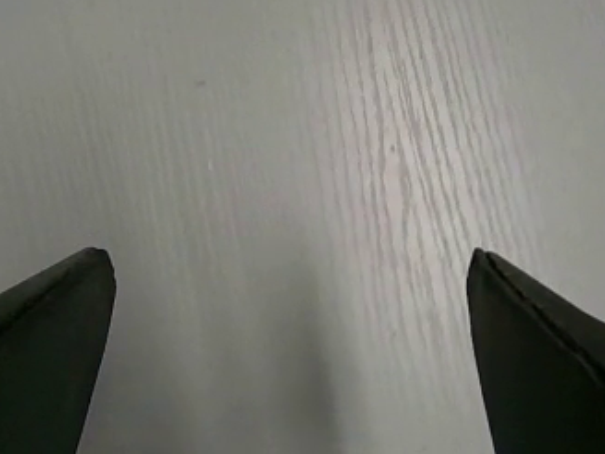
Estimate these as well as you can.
pixel (x=570, y=351)–pixel (x=214, y=355) distance (cm) ... 17.3
camera-to-pixel (x=76, y=165) distance (cm) ... 25.2
camera depth of pixel (x=279, y=2) (cm) ... 25.6
